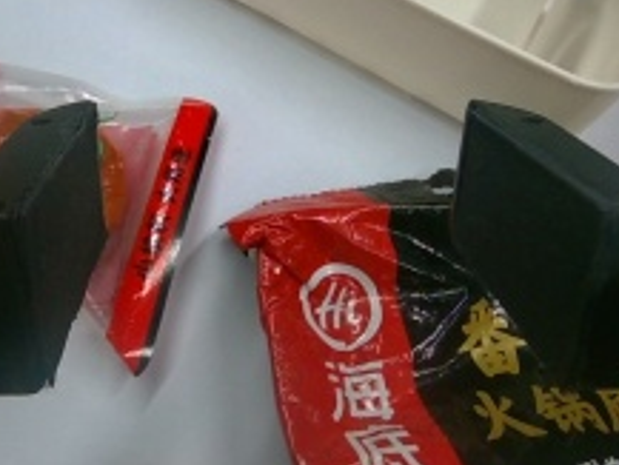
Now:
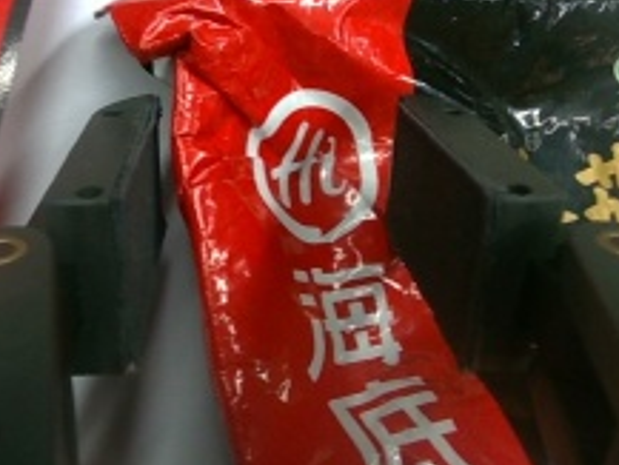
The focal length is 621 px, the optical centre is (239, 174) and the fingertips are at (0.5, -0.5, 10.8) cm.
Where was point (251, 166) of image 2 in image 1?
[301, 305]
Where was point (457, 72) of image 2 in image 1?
[432, 251]
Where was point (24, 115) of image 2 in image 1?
[182, 280]
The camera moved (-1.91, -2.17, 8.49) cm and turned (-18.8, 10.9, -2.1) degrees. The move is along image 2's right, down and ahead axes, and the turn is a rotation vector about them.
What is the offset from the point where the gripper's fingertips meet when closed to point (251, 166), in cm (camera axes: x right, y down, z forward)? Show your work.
Same point in image 1: (301, 305)
Lens distortion: small
Corrected for the turn = (301, 305) rotated by (18.8, -10.9, 2.1) degrees = (180, 98)
Shift in x = 180 - 251 = -71 px
Pixels from centre = 180 - 239 = -59 px
Depth = (focal length × move right - pixels from centre × move ahead) / shift = (621 × (-1.91) - (-59) × 8.49) / (-71) = (-1186.11 - (-500.91)) / (-71) = -685.2 / (-71) = 9.7 cm
Right of the camera = (x - centre x) × depth / focal length = (251 - 239) × 9.7 / 621 = 0.2 cm
Down from the camera = (y - centre y) × depth / focal length = (166 - 174) × 9.7 / 621 = -0.1 cm
From the fingertips = (right, down, depth) - fingertips = (0.2, -0.1, 9.7) - (0.5, -0.5, 10.8) = (-0.3, 0.4, -1.1) cm
Between the fingers? yes
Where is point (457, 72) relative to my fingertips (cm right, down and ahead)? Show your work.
Same point in image 1: (432, 251)
Lens distortion: small
Corrected for the turn = (432, 251) rotated by (18.8, -10.9, 2.1) degrees = (310, 50)
Shift in x = 310 - 457 = -147 px
Pixels from centre = 310 - 239 = 71 px
Depth = (focal length × move right - pixels from centre × move ahead) / shift = (621 × (-1.91) - 71 × 8.49) / (-147) = (-1186.11 - 602.79) / (-147) = -1788.9 / (-147) = 12.2 cm
Right of the camera = (x - centre x) × depth / focal length = (457 - 239) × 12.2 / 621 = 4.3 cm
Down from the camera = (y - centre y) × depth / focal length = (72 - 174) × 12.2 / 621 = -2.0 cm
From the fingertips = (right, down, depth) - fingertips = (4.3, -2.0, 12.2) - (0.5, -0.5, 10.8) = (3.8, -1.5, 1.4) cm
Between the fingers? no
